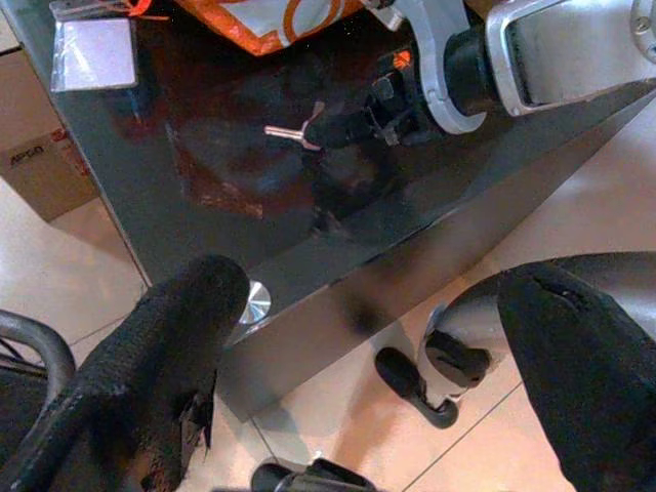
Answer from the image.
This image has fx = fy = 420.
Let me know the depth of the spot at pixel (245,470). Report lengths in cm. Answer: 70.8 cm
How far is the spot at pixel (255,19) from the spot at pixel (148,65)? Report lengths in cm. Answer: 9.8 cm
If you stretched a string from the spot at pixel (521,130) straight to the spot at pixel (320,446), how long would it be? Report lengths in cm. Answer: 61.4 cm
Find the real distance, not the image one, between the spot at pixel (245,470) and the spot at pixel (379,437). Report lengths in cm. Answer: 24.1 cm
